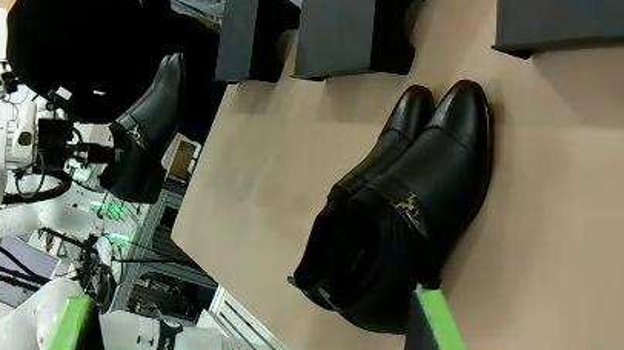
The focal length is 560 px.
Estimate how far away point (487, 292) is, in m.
0.459
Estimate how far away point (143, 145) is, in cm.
94.5
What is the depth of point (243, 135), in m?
1.130
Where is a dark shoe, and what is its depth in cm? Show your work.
Pixel: (145, 131)
Edge pixels: (119, 119), (174, 133)
Size in pixels = √((174 − 119)² + (133 − 119)²) = 57 px
Actual size ≈ 10.0 cm
Distance from the camera = focal length × actual size ÷ size in pixels = 560 × 10.0 ÷ 57 = 98.2 cm
